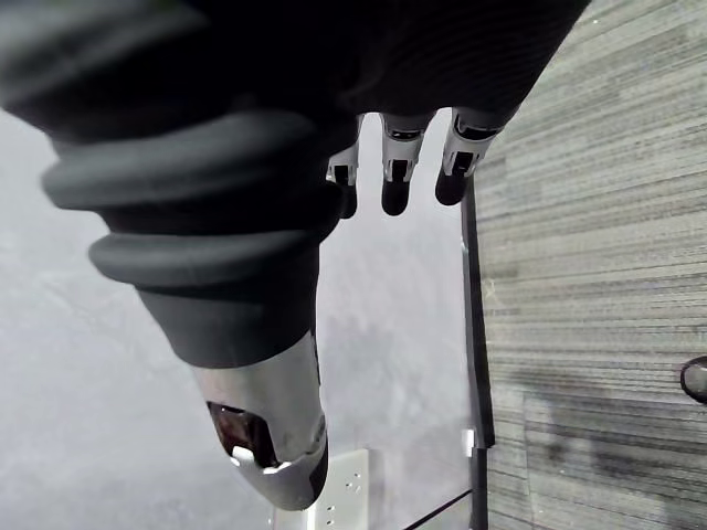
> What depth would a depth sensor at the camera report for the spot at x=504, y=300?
0.661 m from the camera.
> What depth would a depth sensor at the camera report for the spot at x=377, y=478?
0.427 m from the camera.
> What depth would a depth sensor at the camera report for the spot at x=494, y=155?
0.736 m from the camera.
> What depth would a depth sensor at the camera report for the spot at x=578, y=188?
0.609 m from the camera.
